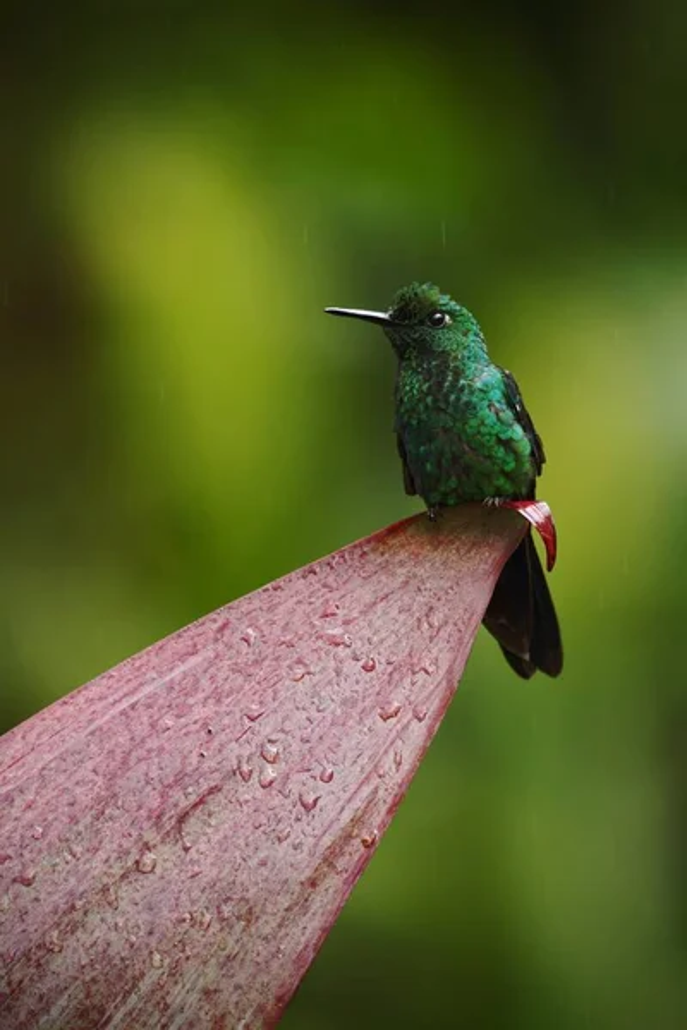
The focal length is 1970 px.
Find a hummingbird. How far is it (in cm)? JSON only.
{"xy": [469, 452], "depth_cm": 49.4}
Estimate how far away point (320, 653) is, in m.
0.317
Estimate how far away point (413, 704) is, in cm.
31.3
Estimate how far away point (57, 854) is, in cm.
29.9
